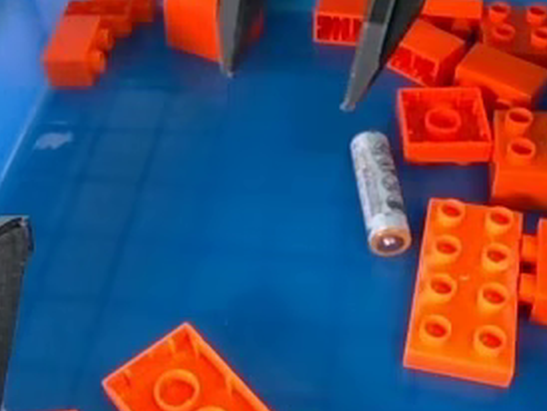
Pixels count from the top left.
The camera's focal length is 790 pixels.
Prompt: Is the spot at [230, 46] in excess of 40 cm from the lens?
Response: no

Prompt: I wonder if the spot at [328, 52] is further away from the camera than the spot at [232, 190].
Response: yes

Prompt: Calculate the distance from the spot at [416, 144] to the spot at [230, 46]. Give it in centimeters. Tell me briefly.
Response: ~7.5 cm

